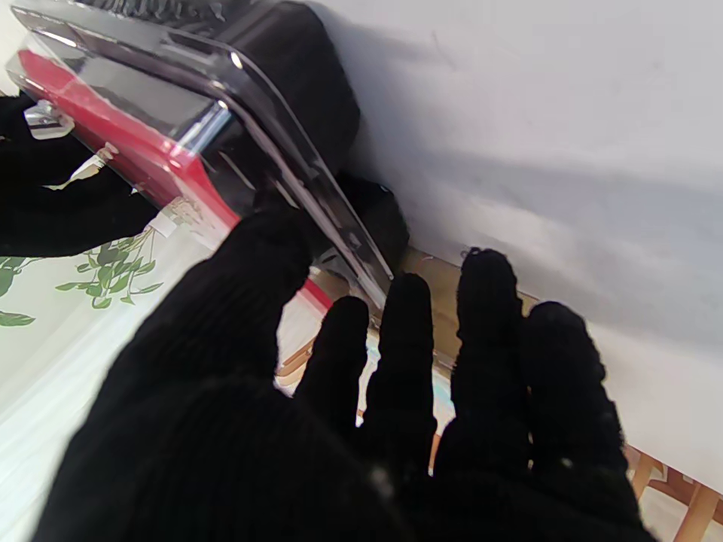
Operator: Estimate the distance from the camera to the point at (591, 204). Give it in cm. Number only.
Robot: 13
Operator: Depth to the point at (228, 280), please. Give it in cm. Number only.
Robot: 8
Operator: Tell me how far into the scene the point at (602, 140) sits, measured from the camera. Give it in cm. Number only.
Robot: 10
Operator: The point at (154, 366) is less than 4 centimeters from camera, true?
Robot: no
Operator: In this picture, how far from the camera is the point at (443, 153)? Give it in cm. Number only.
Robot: 15
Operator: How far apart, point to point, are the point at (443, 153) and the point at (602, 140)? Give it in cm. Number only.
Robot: 5
